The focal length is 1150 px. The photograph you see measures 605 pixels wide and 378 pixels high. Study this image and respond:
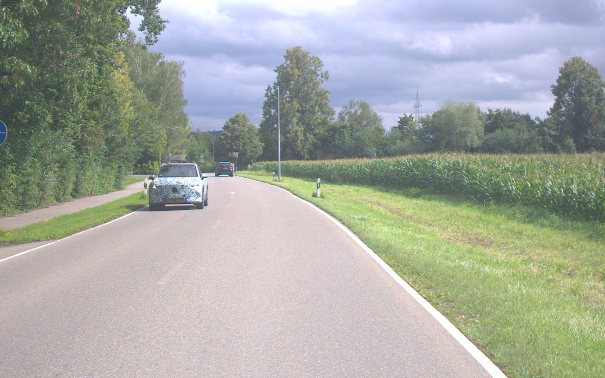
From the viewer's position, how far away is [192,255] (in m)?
19.1

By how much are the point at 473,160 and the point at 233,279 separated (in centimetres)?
3628

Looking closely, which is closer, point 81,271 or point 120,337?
point 120,337

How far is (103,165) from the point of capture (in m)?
67.9

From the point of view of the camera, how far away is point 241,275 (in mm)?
15932

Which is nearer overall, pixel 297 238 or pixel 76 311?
pixel 76 311

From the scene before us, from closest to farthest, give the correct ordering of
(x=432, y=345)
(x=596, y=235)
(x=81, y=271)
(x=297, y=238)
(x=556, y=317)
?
(x=432, y=345)
(x=556, y=317)
(x=81, y=271)
(x=297, y=238)
(x=596, y=235)

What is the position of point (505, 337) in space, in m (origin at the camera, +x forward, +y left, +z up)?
(10.26, -1.81, -1.32)

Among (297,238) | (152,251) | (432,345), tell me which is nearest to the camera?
(432,345)

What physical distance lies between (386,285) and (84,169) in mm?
46402

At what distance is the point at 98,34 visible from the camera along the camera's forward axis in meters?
35.9

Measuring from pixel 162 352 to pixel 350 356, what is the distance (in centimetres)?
154

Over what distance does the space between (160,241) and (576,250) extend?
329 inches

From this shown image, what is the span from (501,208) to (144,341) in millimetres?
30030

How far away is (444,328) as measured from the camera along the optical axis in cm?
1079

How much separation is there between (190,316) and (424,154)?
178ft

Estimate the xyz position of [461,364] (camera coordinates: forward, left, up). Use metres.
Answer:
(8.85, -1.22, -1.34)

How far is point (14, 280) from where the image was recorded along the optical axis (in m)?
15.9

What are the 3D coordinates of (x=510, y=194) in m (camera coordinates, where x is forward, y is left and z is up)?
(42.72, -7.72, -0.18)

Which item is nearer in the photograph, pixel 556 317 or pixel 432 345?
pixel 432 345

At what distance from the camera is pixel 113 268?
17099 millimetres

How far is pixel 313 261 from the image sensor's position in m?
18.3

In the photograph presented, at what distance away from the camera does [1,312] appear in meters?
12.0
